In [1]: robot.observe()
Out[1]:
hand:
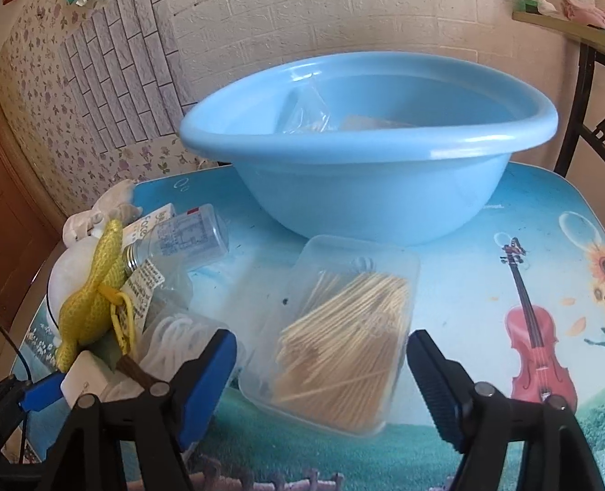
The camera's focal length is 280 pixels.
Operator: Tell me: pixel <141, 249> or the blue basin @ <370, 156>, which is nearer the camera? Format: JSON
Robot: {"estimate": "blue basin @ <370, 156>"}
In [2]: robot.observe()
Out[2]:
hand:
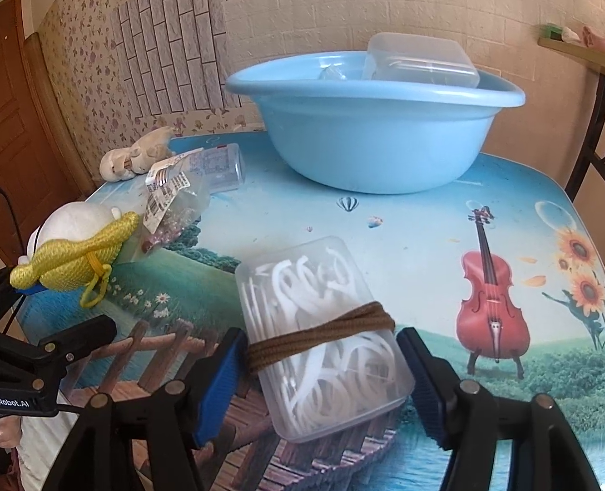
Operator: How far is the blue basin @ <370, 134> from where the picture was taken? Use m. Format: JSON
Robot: {"estimate_m": 0.154}
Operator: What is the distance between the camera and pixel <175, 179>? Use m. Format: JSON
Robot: {"estimate_m": 0.190}
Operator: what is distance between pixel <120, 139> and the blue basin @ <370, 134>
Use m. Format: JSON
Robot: {"estimate_m": 1.602}
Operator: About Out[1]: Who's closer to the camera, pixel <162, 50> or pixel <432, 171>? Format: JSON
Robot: {"estimate": "pixel <432, 171>"}
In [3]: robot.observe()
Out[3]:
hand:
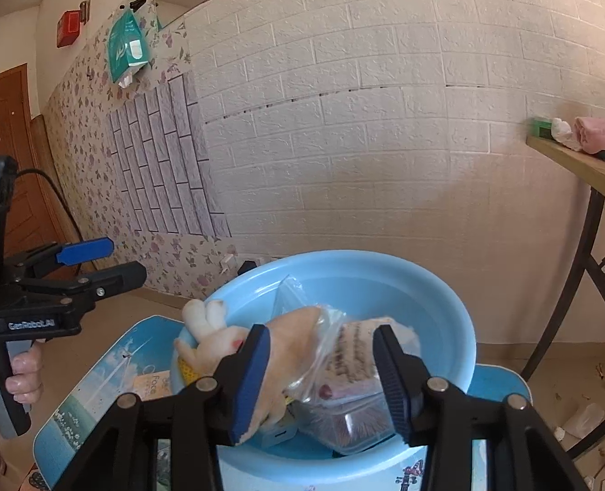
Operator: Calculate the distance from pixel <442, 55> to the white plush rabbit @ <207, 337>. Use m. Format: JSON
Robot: {"estimate_m": 0.660}
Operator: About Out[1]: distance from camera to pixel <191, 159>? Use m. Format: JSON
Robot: {"estimate_m": 0.930}
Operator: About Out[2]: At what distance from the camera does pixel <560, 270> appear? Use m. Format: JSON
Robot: {"estimate_m": 0.131}
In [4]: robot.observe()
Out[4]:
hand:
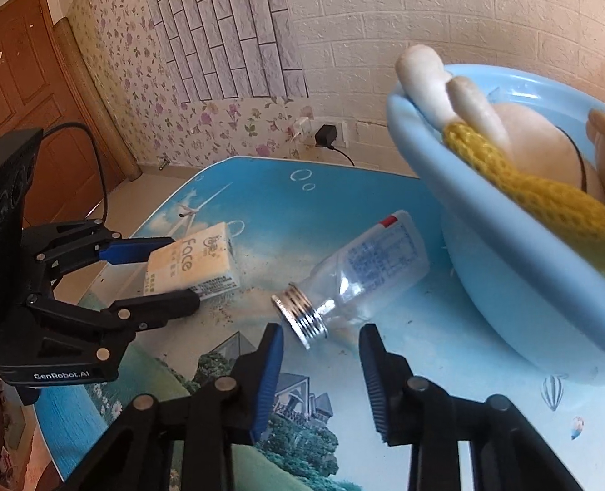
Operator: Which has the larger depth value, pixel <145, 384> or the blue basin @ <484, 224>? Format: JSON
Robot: {"estimate": "pixel <145, 384>"}
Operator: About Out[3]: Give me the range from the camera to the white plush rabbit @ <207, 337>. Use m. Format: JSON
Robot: {"estimate_m": 0.218}
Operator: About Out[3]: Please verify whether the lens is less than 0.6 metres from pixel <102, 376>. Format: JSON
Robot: {"estimate": true}
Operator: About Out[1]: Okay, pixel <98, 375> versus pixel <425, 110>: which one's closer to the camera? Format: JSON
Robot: {"estimate": "pixel <98, 375>"}
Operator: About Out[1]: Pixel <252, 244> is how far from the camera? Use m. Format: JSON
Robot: {"estimate_m": 0.201}
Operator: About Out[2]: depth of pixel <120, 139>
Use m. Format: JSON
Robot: {"estimate_m": 1.231}
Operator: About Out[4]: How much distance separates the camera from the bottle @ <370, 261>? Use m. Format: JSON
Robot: {"estimate_m": 0.138}
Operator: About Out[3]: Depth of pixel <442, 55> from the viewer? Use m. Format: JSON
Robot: {"estimate_m": 0.443}
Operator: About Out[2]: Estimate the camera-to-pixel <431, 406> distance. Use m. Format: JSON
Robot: {"estimate_m": 0.069}
